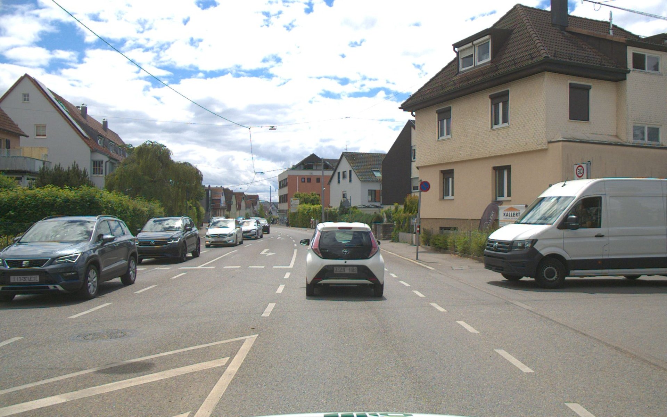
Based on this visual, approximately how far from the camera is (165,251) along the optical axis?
20319mm

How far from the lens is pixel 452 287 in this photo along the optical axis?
42.6 ft

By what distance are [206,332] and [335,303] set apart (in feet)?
11.1

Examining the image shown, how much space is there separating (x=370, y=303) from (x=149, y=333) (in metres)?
4.25

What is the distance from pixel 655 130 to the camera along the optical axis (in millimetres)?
23110

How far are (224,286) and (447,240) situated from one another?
43.6 feet

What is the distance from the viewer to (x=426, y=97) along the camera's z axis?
91.6 feet

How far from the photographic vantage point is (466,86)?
24.4 metres

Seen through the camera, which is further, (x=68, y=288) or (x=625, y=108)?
(x=625, y=108)

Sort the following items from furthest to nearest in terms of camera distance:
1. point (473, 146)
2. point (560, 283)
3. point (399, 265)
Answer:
point (473, 146), point (399, 265), point (560, 283)

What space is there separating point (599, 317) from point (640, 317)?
2.11 feet

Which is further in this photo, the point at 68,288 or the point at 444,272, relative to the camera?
the point at 444,272

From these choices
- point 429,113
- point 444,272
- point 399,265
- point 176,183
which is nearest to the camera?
point 444,272

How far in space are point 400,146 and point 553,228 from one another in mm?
42574

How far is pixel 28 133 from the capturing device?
50.6 metres

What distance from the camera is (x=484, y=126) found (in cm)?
2432

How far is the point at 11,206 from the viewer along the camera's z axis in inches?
967

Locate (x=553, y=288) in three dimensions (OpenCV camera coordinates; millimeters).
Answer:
(4838, 1797, 12619)

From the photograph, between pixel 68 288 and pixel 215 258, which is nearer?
pixel 68 288

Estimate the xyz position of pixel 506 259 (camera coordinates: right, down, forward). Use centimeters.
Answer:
(401, 123, 1341)

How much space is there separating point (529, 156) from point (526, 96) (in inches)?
87.7

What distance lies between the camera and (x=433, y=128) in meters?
27.8

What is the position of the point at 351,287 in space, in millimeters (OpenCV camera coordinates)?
(244, 1541, 11038)
